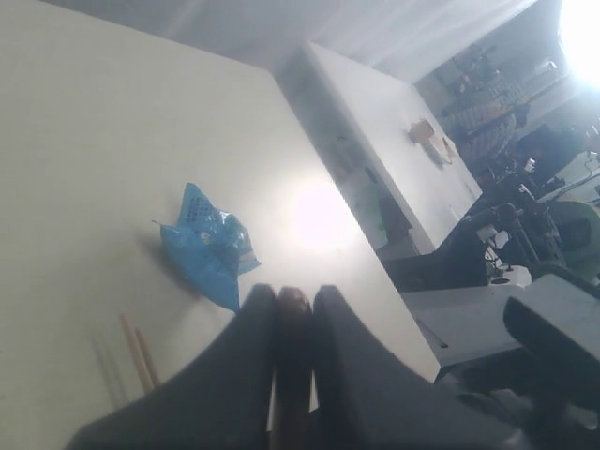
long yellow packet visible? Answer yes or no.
no
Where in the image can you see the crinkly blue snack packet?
(205, 246)
